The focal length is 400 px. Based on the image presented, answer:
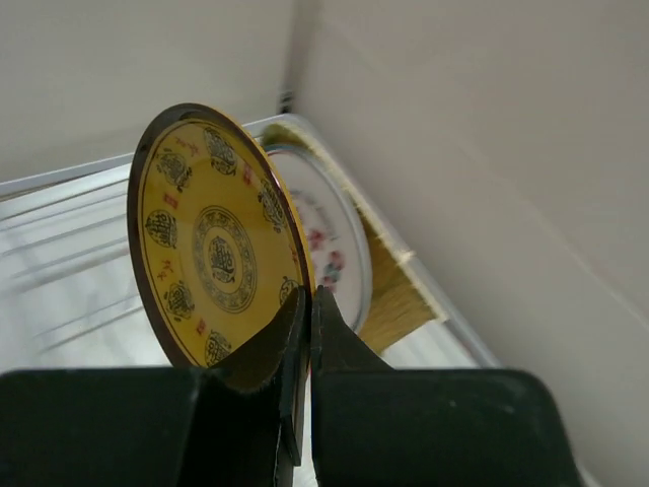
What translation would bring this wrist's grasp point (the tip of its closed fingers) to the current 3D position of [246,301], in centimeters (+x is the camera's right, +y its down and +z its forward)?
(-3.5, 0.9, 5.3)

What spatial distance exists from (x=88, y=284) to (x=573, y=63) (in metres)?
0.472

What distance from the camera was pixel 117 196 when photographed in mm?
469

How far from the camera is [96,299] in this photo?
39.2 centimetres

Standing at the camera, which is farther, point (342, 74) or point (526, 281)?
point (342, 74)

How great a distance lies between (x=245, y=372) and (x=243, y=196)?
0.400ft

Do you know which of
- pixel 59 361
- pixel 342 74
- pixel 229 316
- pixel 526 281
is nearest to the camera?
pixel 229 316

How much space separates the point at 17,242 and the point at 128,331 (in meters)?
0.151

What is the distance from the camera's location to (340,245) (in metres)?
0.308

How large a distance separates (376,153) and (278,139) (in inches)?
7.57

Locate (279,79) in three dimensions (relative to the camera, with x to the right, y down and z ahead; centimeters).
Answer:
(-6.8, -23.9, 57.4)

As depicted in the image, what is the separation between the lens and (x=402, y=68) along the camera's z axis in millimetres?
420

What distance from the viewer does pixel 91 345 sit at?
0.368 metres

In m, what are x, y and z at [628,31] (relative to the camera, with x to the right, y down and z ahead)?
(0.206, -0.146, 0.271)

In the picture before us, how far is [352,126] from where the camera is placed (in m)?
0.515

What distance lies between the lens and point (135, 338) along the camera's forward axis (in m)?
0.382

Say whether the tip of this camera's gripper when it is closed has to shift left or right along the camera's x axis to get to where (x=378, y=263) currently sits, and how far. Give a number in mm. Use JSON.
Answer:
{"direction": "right", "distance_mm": 44}

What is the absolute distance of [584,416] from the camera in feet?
1.438

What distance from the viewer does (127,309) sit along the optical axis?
39.4 cm

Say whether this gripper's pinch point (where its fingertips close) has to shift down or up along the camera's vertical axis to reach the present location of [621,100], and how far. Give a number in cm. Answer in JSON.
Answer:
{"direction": "up", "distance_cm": 12.6}

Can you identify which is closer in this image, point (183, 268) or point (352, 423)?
point (352, 423)

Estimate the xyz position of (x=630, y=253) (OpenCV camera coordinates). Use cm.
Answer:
(25.6, 0.6, 33.3)

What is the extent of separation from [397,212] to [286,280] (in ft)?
1.192

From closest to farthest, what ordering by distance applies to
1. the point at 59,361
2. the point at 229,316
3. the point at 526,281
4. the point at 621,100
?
1. the point at 229,316
2. the point at 621,100
3. the point at 59,361
4. the point at 526,281

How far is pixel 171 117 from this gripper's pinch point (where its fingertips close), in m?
0.114

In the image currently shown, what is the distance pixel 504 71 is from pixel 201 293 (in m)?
0.309

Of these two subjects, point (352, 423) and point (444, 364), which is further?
point (444, 364)
